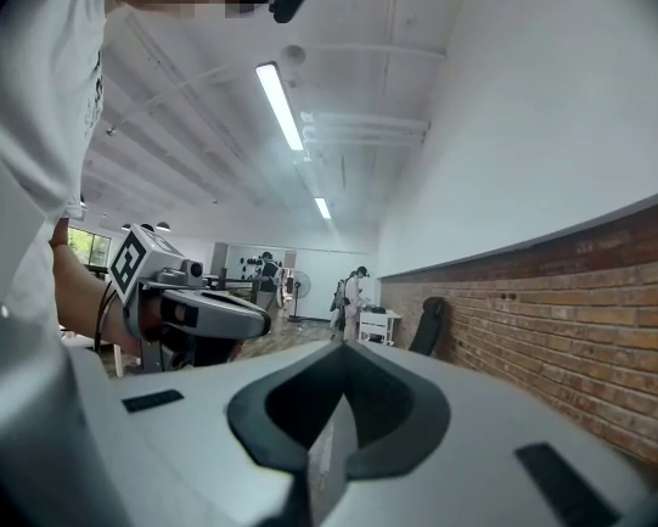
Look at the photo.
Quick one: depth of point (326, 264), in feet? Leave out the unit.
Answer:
16.5
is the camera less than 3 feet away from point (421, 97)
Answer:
Nope
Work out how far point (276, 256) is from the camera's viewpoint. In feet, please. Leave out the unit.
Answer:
16.9
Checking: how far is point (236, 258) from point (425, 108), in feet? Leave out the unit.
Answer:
18.0
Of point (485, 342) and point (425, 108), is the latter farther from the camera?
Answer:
Yep
